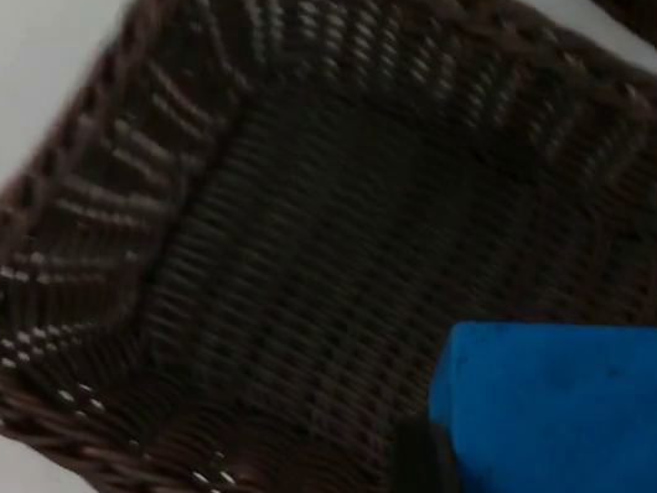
[INFO] distance the blue cube at pixel 578,432 to point 559,51 (m): 0.17
[INFO] Distance (point 399,278, point 578,19) (m): 0.13
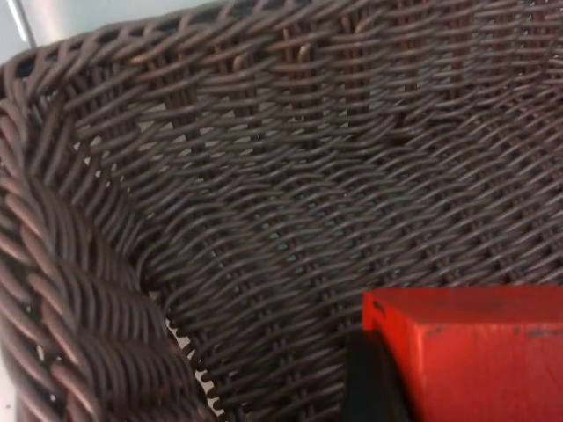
[INFO] distance the woven basket floor at pixel 265,221 to the red cube at pixel 479,356 (m): 0.12
[INFO] Distance (point 193,28, point 384,89) (m): 0.08
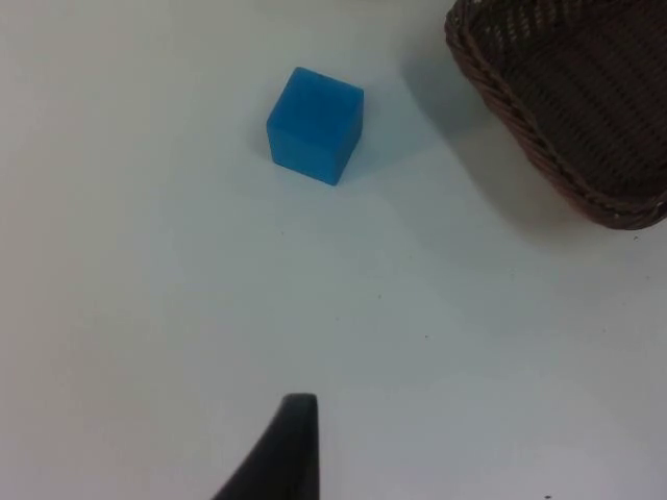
[INFO] distance point 309,35 to the blue cube at pixel 315,125 (m): 0.12
[INFO] Distance (point 276,26, point 547,44) (m): 0.20
